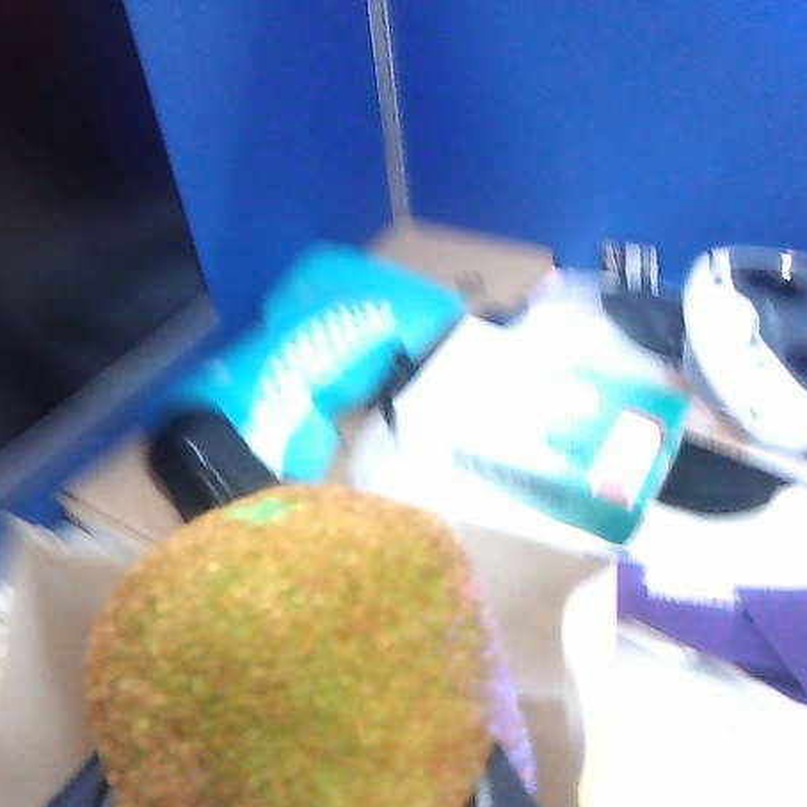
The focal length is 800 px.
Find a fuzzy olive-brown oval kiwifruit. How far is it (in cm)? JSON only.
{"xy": [292, 676], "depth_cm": 7.6}
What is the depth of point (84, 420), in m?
0.408
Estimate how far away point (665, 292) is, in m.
0.696
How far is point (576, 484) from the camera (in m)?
0.475
